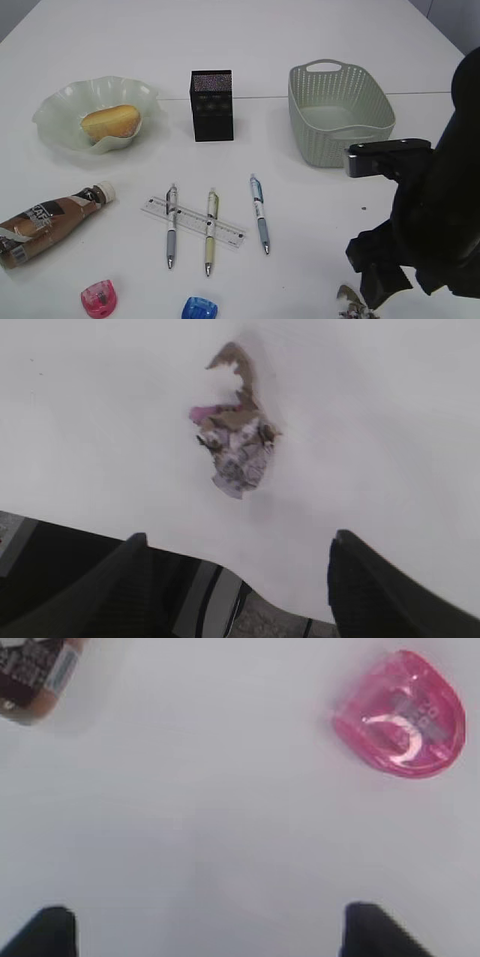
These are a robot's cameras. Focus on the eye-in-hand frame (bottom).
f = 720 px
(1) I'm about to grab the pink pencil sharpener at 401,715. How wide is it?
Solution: 38 millimeters
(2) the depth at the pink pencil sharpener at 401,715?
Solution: 243 millimeters
